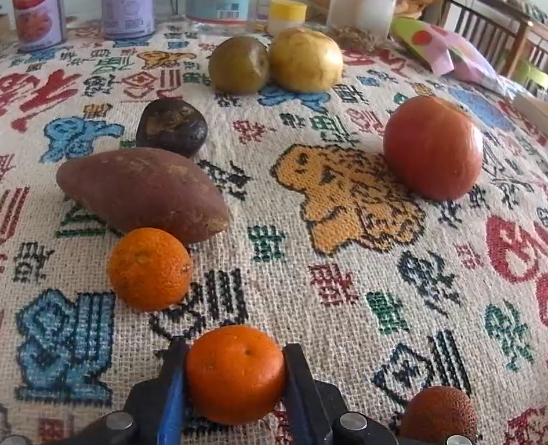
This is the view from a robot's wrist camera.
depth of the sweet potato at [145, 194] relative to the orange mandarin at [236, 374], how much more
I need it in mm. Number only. 38
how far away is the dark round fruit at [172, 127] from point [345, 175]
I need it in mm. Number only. 103
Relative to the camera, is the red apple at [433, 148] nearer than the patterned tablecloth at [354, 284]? No
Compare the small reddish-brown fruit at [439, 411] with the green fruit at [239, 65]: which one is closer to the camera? small reddish-brown fruit
